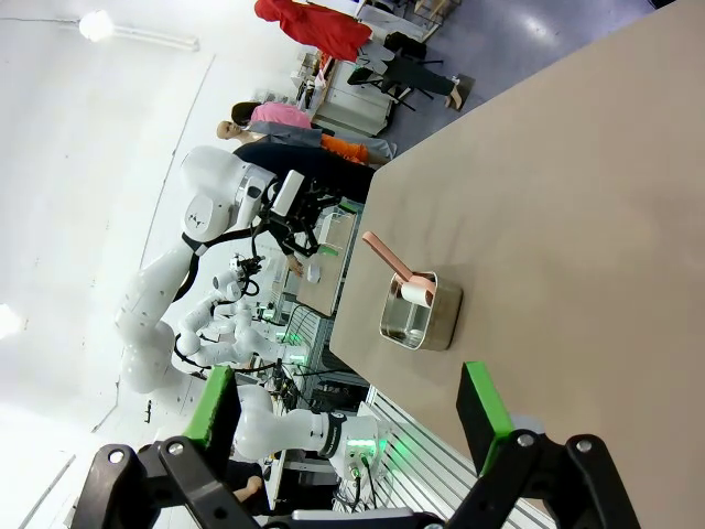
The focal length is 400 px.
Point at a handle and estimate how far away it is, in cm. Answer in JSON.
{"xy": [378, 247], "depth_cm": 64.7}
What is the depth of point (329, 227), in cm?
243.5
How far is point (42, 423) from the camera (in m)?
3.108
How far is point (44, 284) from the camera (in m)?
3.273
